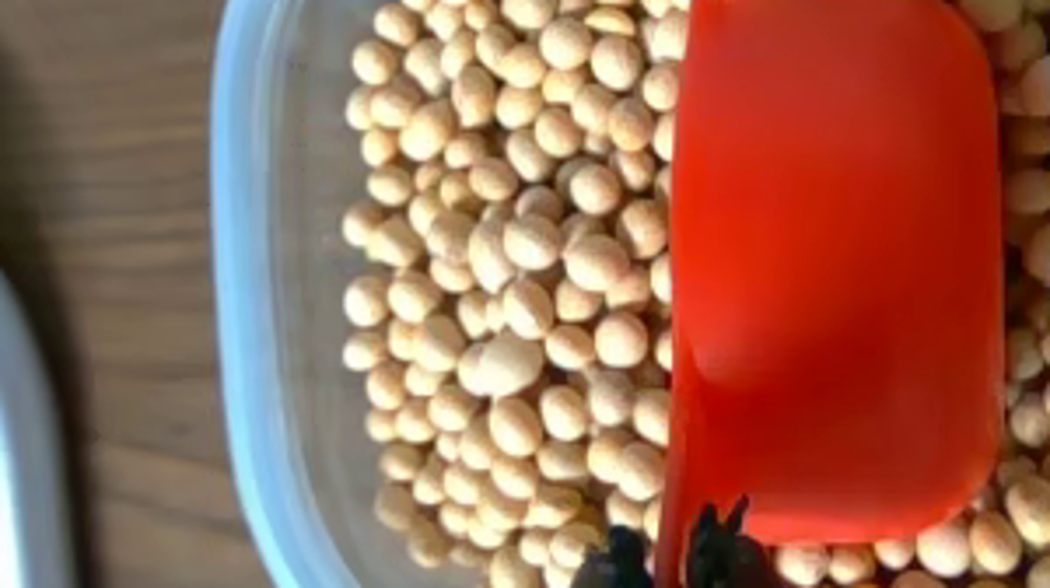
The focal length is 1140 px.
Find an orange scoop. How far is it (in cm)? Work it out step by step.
Pixel: (834, 120)
Edges: (676, 292), (997, 303)
Apparent span = √((997 - 676)² + (303 - 292)²) = 321 px
Real span ≈ 3.2 cm
Depth = focal length · real span / apparent span = 1140 · 3.2 / 321 = 11.4 cm
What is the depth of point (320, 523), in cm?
15.1
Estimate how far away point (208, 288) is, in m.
0.256
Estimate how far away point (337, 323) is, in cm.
15.7
